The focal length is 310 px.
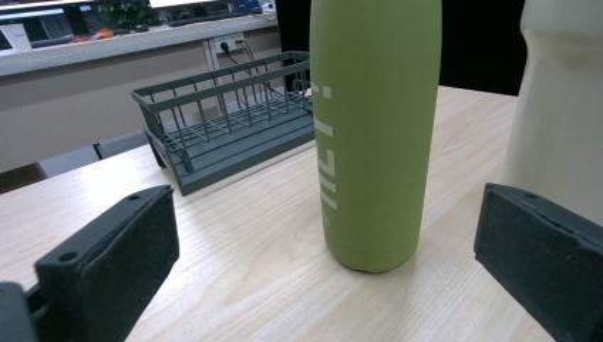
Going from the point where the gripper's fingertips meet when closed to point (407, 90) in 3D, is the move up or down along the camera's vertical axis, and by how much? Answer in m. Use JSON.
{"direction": "up", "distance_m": 0.046}

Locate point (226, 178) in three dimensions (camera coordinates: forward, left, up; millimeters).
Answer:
(358, 86, -9)

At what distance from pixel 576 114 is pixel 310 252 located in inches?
7.43

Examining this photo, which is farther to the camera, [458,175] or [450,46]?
[450,46]

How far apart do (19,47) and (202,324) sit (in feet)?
5.222

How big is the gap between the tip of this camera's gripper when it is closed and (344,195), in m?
0.073

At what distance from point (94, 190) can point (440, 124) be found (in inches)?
17.86

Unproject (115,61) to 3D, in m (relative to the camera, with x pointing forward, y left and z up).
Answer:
(1.364, 0.826, 0.486)

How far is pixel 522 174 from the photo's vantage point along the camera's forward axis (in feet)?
0.692

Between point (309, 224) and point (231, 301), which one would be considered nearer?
point (231, 301)

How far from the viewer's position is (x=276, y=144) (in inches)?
15.46

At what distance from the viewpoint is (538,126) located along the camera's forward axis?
0.193 metres

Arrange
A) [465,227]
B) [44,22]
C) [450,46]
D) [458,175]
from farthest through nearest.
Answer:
[44,22], [450,46], [458,175], [465,227]

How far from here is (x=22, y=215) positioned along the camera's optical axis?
0.338 meters

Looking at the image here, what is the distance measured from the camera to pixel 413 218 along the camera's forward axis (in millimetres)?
197

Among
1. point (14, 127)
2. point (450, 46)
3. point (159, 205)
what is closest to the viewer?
point (159, 205)

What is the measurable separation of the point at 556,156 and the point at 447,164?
0.468 feet

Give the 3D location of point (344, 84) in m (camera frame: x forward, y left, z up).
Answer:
(0.150, -0.021, 0.042)

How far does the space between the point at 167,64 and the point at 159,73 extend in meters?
0.055

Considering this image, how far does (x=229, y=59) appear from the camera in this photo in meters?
1.696

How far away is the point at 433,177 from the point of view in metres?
0.313

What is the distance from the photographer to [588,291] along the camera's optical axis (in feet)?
0.200

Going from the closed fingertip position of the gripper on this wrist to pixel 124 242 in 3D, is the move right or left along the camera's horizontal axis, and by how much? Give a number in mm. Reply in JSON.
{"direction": "left", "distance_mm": 48}

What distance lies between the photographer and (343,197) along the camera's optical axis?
0.611 feet

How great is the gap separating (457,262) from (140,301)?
207 millimetres

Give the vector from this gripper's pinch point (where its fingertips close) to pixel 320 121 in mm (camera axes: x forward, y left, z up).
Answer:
(60, -1, 35)

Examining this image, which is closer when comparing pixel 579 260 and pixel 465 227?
pixel 579 260
